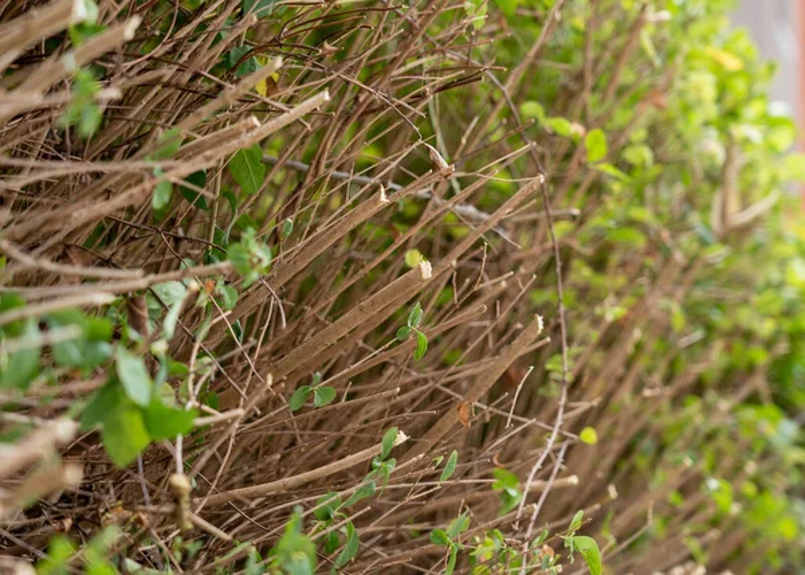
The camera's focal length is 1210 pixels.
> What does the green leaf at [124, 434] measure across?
23 millimetres.
